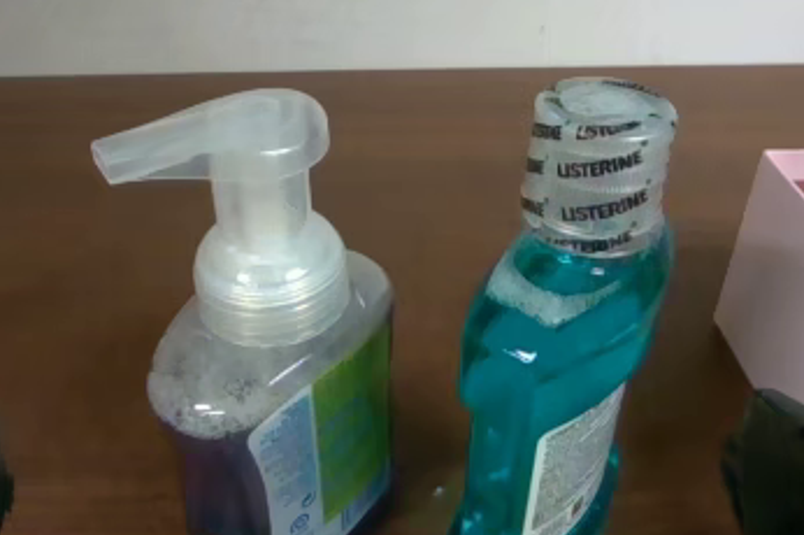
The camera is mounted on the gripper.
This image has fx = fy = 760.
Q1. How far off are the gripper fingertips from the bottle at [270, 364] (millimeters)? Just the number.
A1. 104

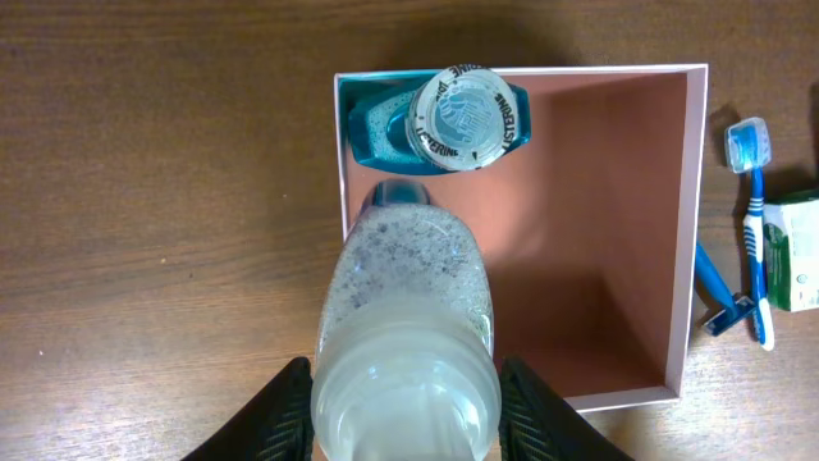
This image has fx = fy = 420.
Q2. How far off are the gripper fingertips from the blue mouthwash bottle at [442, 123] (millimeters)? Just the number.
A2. 72

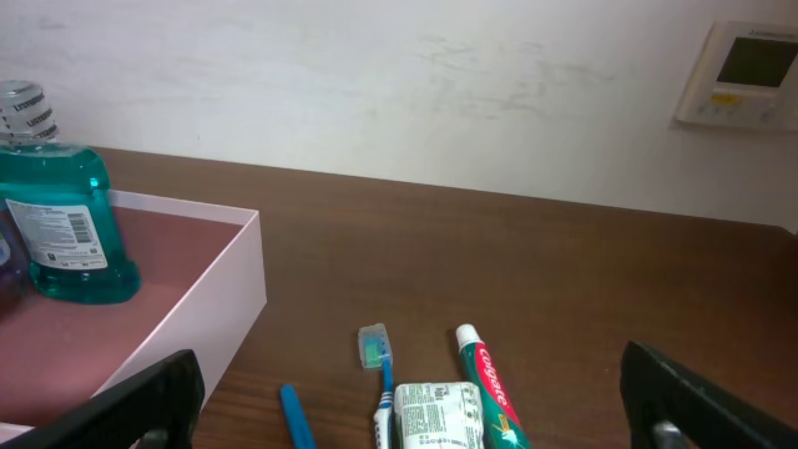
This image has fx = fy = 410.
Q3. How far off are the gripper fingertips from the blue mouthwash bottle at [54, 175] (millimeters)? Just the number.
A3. 304

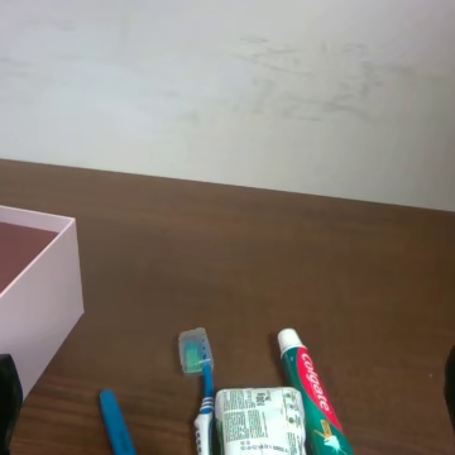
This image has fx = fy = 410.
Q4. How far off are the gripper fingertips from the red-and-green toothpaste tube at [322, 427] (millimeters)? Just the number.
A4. 197

